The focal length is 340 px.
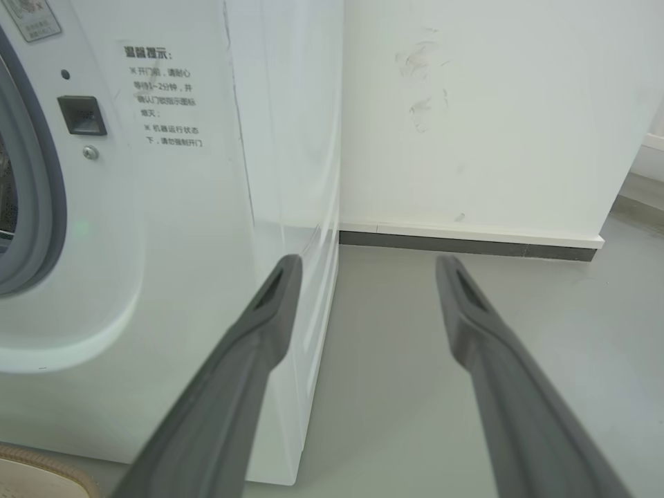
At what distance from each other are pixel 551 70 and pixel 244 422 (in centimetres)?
83.0

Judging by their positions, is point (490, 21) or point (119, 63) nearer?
point (119, 63)

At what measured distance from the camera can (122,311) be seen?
0.961ft

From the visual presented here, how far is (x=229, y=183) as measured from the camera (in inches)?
7.86

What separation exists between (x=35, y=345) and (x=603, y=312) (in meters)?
0.98

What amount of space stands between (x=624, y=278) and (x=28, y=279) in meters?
1.13

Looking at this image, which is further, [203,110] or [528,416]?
[203,110]

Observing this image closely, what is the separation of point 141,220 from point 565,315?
0.82 meters

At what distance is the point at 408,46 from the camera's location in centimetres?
66.7

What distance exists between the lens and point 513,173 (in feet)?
2.50

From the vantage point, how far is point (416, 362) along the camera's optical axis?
24.99 inches

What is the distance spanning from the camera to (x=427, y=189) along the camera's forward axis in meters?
0.82

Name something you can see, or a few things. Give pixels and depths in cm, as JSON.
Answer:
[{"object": "gasket", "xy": [40, 207], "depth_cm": 25.1}, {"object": "wall", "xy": [476, 104], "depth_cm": 70.0}]

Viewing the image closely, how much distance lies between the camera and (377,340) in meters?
0.68

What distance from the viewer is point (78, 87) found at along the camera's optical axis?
200mm

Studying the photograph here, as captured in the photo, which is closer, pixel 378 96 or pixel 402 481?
pixel 402 481

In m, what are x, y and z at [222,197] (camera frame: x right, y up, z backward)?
(-0.064, 0.030, -0.205)

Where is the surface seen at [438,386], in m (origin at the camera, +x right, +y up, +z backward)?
(0.189, -0.244, -0.591)
